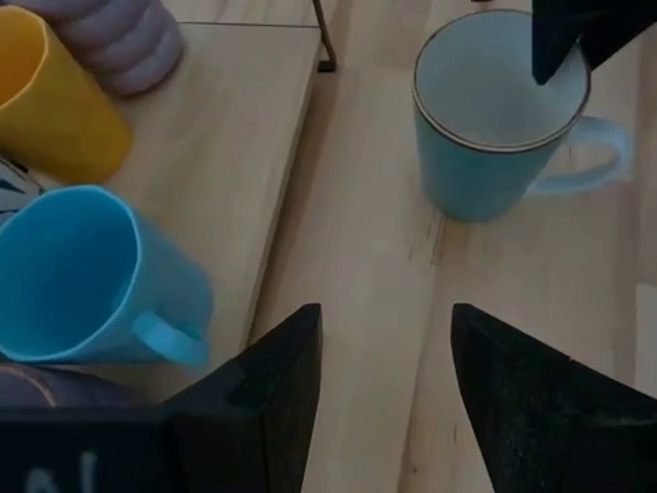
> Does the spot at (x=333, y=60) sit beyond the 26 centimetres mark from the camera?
Yes
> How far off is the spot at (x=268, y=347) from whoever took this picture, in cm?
8
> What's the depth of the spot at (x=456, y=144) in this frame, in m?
0.23
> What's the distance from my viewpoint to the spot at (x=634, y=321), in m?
0.29
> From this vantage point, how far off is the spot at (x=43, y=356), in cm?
20
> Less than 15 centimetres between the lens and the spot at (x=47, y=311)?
No
